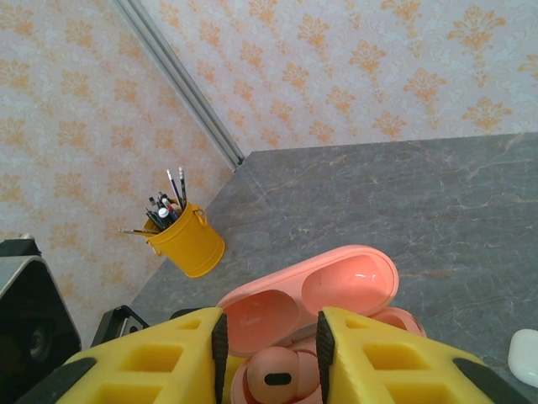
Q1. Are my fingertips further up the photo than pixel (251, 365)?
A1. Yes.

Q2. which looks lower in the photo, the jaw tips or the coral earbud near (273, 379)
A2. The coral earbud near (273, 379).

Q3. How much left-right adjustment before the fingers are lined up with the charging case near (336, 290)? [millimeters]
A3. Right: 20 mm.

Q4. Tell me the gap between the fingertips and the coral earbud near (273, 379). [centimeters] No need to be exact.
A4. 2 cm.

